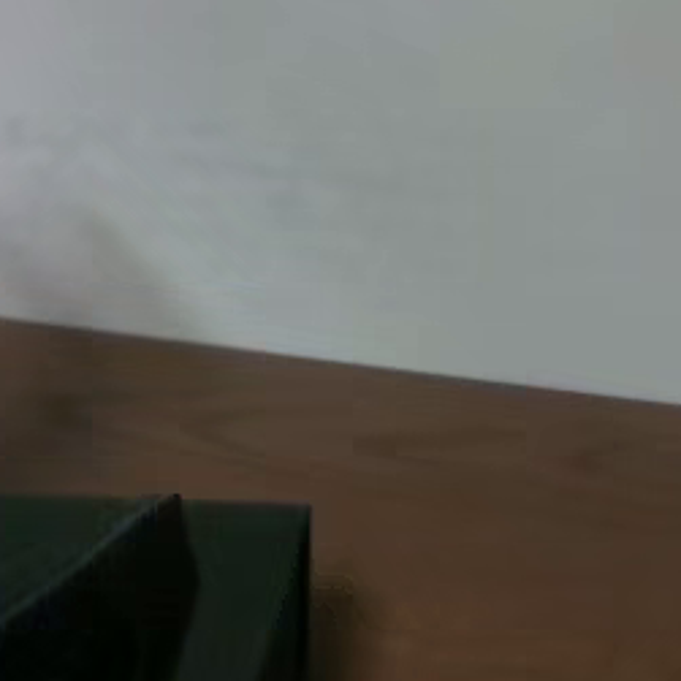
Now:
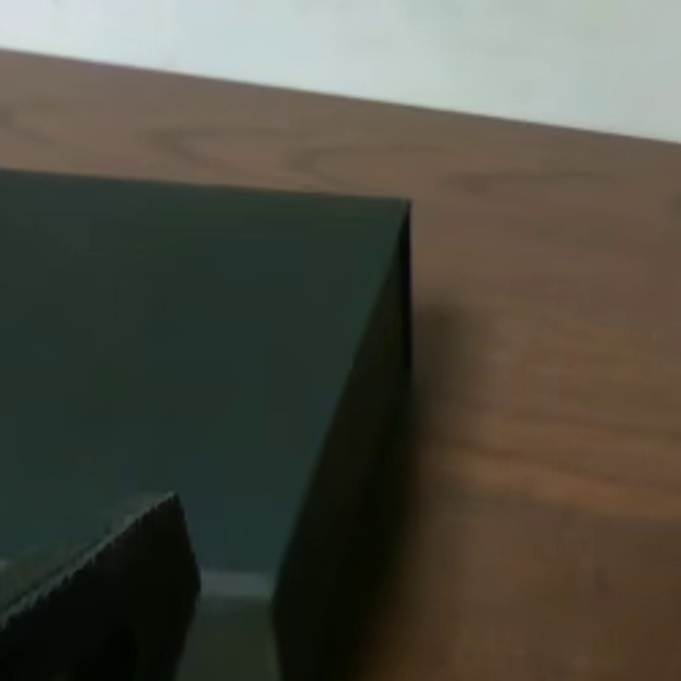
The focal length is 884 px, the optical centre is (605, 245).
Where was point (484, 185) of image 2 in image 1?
[386, 448]
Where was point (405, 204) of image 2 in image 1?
[308, 509]
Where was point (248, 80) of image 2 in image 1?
[154, 336]
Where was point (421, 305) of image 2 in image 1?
[320, 588]
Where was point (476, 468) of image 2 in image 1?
out of view
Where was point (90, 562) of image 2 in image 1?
on the gripper
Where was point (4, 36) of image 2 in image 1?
out of view
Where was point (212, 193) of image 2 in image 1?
[119, 506]
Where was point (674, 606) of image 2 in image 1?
out of view
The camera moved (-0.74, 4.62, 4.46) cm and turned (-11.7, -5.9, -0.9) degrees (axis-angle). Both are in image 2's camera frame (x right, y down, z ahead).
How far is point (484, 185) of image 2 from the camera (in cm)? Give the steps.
In image 1: (386, 448)
Lens distortion: small
With the camera's turn undone = (386, 448) rotated by (11.7, 5.9, 0.9) degrees = (483, 259)
Disparity in y = 259 - 185 = 74 px
Pixels from centre = 259 - 245 = 14 px
Depth = (focal length * move down - pixels from centre * move ahead) / disparity = (884 * 4.62 - 14 * 4.46) / 74 = (4084.08 - 62.44) / 74 = 4021.64 / 74 = 54.3 cm
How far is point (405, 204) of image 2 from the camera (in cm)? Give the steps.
In image 1: (308, 509)
Lens distortion: small
With the camera's turn undone = (308, 509) rotated by (11.7, 5.9, 0.9) degrees = (413, 313)
Disparity in y = 313 - 204 = 109 px
Pixels from centre = 313 - 245 = 68 px
Depth = (focal length * move down - pixels from centre * move ahead) / disparity = (884 * 4.62 - 68 * 4.46) / 109 = (4084.08 - 303.28) / 109 = 3780.8 / 109 = 34.7 cm
